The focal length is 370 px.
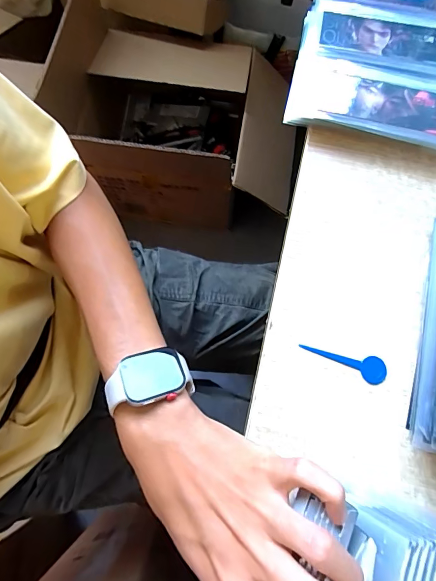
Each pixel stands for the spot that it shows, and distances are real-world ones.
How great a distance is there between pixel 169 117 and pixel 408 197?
3.262 feet

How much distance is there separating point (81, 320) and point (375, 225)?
0.34m

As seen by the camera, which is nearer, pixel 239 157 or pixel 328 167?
pixel 328 167

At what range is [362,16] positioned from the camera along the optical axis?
0.36 meters

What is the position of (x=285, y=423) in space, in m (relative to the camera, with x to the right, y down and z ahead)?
(0.056, 0.107, 0.307)

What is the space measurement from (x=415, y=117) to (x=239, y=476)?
1.108ft

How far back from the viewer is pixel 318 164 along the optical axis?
0.36 m

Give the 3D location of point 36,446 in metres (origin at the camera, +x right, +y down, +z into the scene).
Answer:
(-0.197, 0.169, 0.425)

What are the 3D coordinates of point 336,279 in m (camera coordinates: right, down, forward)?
(0.108, -0.010, 0.334)

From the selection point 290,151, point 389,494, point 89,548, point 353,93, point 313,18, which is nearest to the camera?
point 389,494

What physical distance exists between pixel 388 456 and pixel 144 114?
1199 millimetres

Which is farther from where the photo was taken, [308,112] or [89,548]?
[89,548]

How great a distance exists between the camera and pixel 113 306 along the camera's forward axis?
0.29m

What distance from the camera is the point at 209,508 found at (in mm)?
228

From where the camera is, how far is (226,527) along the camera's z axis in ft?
0.73

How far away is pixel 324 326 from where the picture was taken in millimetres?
324

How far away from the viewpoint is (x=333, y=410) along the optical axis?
1.015ft

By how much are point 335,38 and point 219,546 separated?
439 millimetres

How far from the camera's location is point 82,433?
46.1 cm

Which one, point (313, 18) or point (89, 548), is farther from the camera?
point (89, 548)

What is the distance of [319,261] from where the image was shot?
341 millimetres

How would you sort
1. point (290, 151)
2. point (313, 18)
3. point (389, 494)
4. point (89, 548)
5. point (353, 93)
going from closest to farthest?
point (389, 494) → point (353, 93) → point (313, 18) → point (89, 548) → point (290, 151)

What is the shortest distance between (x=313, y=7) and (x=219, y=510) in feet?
1.54
